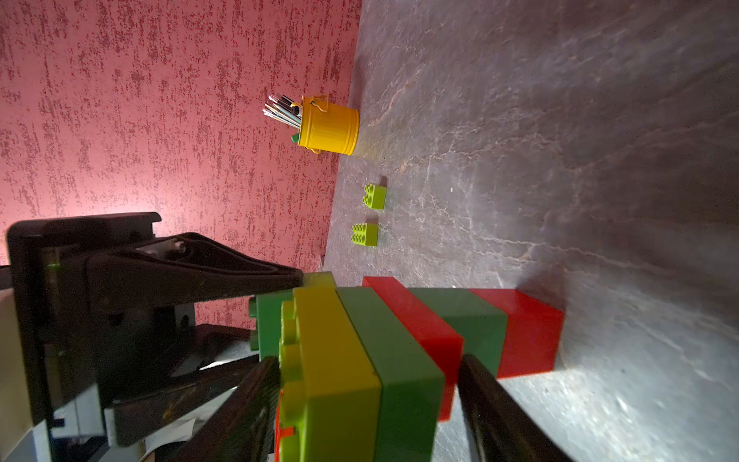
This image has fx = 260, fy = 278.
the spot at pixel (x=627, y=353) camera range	11.0 centimetres
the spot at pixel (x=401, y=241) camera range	31.6 centimetres
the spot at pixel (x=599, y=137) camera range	12.6 centimetres
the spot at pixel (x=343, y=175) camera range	62.4 centimetres
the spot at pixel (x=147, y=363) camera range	13.0 centimetres
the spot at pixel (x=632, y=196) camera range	11.3 centimetres
